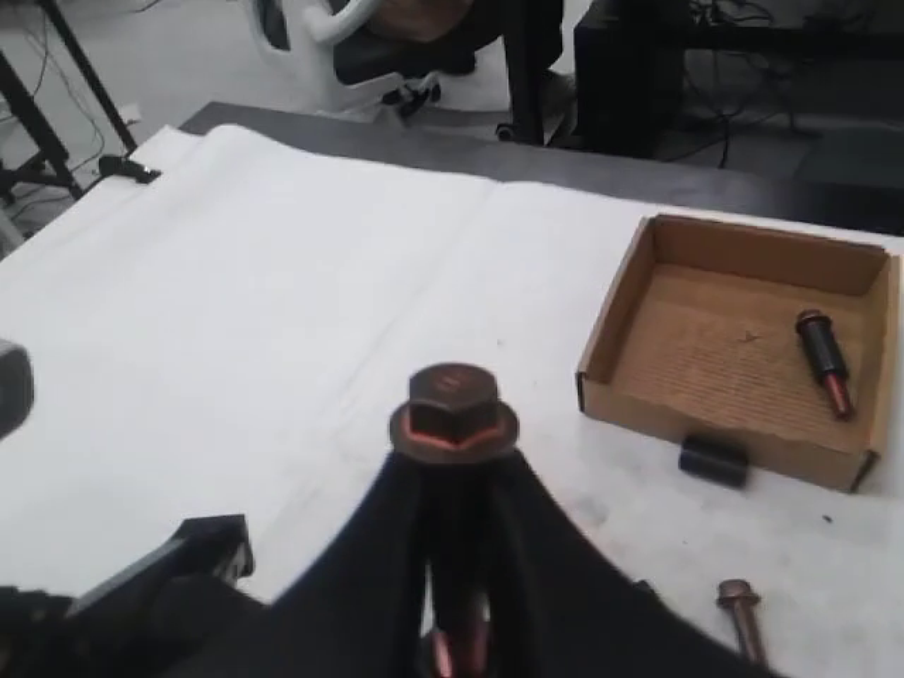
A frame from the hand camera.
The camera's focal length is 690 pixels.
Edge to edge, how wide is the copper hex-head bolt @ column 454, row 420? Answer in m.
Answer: 0.019 meters
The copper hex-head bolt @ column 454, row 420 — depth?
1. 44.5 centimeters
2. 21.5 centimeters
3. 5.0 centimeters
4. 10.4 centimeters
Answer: 4
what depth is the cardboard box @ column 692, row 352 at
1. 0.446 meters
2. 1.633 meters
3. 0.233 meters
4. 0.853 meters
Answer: 1
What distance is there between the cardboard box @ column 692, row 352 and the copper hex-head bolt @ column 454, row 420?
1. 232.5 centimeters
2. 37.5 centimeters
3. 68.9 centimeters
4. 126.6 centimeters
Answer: 2
